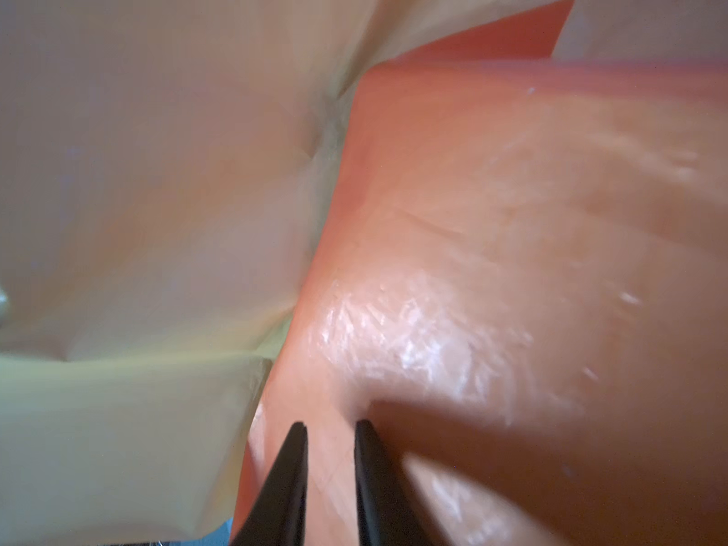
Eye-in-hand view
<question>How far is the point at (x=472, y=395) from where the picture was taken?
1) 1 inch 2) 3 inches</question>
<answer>2) 3 inches</answer>
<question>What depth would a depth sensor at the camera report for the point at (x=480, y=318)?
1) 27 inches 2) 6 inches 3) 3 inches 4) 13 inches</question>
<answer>3) 3 inches</answer>
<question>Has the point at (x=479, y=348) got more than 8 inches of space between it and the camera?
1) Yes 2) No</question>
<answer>2) No</answer>
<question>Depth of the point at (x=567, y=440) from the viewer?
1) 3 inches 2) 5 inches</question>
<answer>1) 3 inches</answer>
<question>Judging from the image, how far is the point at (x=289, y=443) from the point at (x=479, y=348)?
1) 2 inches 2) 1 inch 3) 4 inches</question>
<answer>1) 2 inches</answer>
